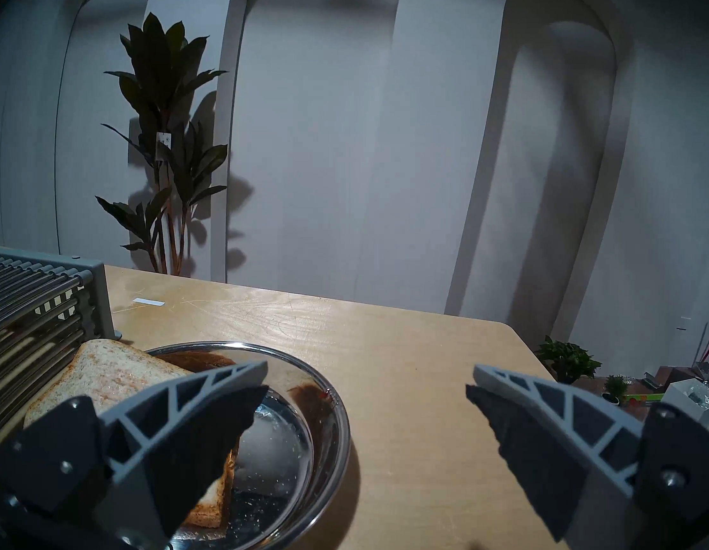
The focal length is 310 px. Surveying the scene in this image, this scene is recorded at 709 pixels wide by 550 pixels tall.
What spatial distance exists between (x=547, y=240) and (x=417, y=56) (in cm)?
122.9

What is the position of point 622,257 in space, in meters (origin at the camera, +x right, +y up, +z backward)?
(1.500, 0.104, -1.520)

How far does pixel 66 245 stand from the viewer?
1.880 meters

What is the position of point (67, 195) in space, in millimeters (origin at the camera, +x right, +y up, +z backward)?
(-1896, 523, -1777)

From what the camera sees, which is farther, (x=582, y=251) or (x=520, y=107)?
(x=582, y=251)

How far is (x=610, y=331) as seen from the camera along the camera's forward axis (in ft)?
5.409

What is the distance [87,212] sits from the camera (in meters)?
1.799

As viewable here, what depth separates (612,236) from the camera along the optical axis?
1.493m

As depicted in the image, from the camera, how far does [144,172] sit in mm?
1532

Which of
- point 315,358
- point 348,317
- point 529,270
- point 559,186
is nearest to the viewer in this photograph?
point 315,358

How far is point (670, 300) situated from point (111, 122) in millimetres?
3598

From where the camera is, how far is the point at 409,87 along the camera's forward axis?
1.371 meters

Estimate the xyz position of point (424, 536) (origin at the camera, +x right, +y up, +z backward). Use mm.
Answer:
(41, -157, -164)

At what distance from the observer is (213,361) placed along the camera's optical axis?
0.864ft

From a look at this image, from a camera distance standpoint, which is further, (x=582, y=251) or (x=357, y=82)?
(x=582, y=251)

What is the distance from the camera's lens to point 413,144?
1445mm

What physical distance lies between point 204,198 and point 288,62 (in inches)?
32.72

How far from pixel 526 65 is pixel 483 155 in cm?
54.3

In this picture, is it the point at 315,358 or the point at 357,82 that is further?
the point at 357,82

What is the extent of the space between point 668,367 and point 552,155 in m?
1.719

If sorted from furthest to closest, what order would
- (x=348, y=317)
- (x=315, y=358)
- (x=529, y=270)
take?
(x=529, y=270), (x=348, y=317), (x=315, y=358)

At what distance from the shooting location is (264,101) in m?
1.594

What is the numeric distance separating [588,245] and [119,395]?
6.838 feet
